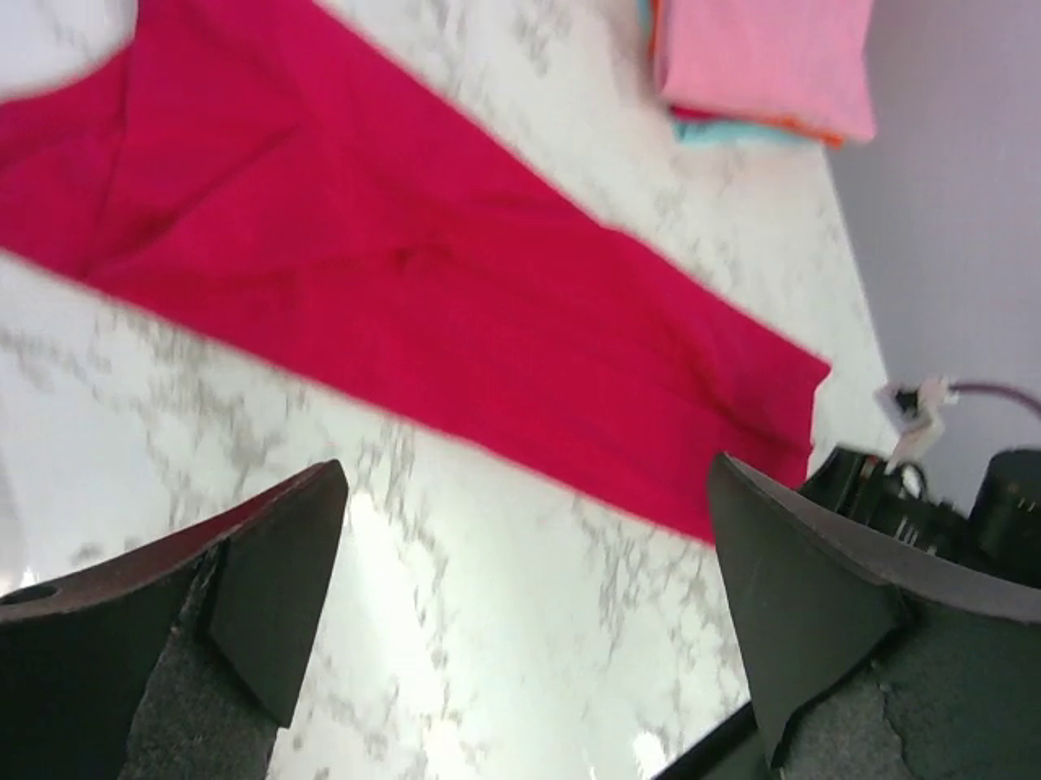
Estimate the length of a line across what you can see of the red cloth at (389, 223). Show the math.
Actual span ≈ 64.1 cm
Opposite edges: (63, 87), (813, 399)
Apparent span = √((813 - 63)² + (399 - 87)²) = 812 px
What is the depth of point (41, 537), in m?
0.320
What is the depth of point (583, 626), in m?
0.478
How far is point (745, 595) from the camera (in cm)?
12.4
